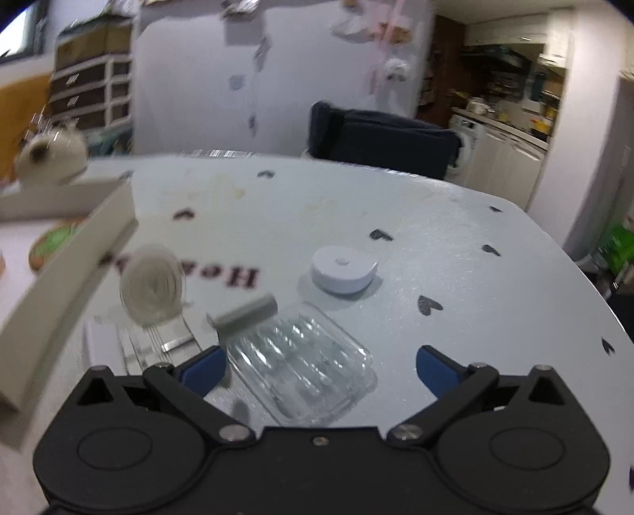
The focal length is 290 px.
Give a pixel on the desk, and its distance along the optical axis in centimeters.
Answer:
[456, 254], 32.6 centimeters

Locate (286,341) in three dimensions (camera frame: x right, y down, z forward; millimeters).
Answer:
(-26, 46, 200)

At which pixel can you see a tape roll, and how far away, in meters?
[153,287], 0.185 meters

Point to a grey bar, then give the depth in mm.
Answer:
[246, 315], 185 mm

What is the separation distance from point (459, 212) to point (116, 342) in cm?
47.1

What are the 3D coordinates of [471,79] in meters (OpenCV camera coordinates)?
(1.623, -2.139, 2.415)

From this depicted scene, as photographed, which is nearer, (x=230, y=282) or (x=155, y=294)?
(x=155, y=294)

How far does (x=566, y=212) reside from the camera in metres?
1.203

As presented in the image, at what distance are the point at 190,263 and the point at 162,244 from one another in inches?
1.99

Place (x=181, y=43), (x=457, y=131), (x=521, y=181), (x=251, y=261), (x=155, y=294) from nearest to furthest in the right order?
(x=155, y=294) < (x=251, y=261) < (x=181, y=43) < (x=521, y=181) < (x=457, y=131)

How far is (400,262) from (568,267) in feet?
1.048

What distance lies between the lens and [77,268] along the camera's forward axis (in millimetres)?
189

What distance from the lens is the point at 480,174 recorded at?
6.974 feet

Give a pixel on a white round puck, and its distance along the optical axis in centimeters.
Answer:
(343, 269), 24.6 centimeters

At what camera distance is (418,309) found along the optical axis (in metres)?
0.241

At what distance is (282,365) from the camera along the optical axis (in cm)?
18.3

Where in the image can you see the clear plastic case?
(301, 370)

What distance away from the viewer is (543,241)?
41.1 centimetres

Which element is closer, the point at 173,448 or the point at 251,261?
the point at 173,448

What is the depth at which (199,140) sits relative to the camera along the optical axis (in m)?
1.035

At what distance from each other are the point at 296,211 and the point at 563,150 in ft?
5.801

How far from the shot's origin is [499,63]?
1.907 meters
